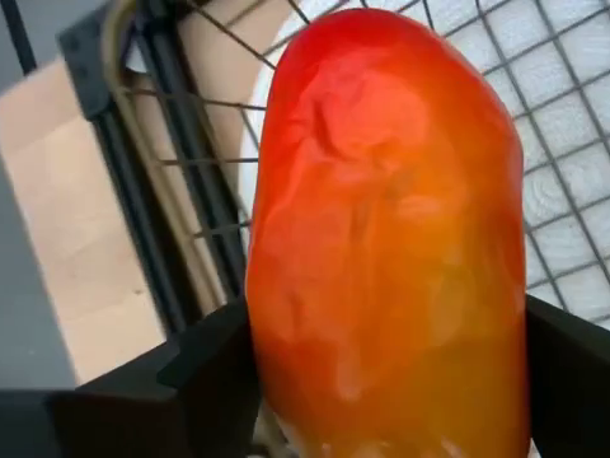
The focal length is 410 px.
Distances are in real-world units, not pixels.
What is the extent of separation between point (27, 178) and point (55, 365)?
4.892 feet

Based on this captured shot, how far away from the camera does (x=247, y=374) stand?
0.08m

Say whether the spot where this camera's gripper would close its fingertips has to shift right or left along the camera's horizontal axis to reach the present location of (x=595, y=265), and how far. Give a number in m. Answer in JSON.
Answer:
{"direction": "right", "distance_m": 0.127}

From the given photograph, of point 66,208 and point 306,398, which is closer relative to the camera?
point 306,398

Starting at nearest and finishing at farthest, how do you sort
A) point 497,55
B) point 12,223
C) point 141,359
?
point 141,359 → point 497,55 → point 12,223

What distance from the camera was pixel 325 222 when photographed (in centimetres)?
7.4

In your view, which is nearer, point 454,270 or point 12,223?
point 454,270

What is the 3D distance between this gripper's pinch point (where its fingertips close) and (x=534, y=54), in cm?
17.1

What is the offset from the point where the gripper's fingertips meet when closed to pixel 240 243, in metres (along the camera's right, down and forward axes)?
(-0.059, -0.011, 0.152)

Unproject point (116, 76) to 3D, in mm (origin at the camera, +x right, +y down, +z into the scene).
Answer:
(-117, -95, 268)

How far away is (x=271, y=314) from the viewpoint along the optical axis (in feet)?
0.26

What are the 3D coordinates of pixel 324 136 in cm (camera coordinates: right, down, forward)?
(0.4, -1.7, 7.7)

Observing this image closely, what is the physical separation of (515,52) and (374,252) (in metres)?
0.19

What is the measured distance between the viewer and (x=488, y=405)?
69 mm

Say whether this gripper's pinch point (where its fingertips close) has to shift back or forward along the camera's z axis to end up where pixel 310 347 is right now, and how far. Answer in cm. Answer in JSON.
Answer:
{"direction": "back", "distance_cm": 3.5}

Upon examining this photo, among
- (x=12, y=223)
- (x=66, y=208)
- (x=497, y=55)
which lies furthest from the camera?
(x=12, y=223)

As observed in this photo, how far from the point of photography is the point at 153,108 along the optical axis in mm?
274

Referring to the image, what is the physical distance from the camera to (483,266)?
0.07m

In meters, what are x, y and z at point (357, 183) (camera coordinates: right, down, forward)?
(0.009, -0.008, 0.073)

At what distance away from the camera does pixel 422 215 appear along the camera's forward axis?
70 mm

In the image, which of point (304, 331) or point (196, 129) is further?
point (196, 129)

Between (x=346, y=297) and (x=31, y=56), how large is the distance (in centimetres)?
178.9

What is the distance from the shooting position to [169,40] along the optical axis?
0.26 meters

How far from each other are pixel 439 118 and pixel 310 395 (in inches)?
2.14

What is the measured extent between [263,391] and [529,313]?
57mm

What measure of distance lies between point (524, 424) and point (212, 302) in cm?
22.0

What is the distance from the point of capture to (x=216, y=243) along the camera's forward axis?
263 mm
